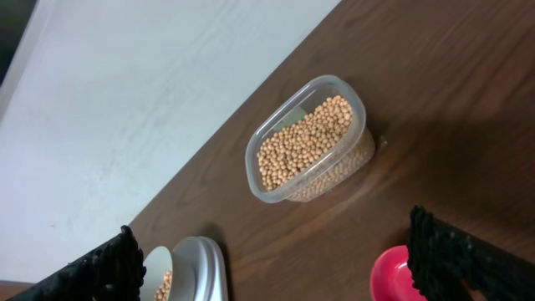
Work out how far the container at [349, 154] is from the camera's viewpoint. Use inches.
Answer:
11.2in.
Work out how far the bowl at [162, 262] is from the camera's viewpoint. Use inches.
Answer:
17.1in.
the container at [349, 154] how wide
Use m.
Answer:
0.159m.
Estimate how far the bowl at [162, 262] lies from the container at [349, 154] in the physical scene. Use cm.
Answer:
34.3cm.
